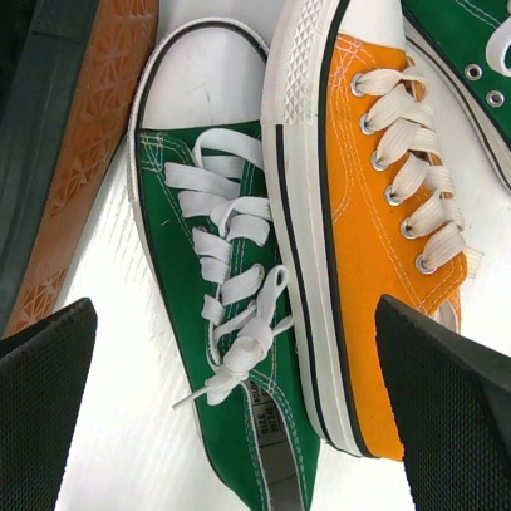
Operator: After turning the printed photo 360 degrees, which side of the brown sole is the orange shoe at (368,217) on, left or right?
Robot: Right
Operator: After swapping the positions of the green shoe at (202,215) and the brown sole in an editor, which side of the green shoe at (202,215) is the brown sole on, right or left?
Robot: Right
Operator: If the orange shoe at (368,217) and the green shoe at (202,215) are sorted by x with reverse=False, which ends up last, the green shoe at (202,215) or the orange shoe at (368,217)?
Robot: The orange shoe
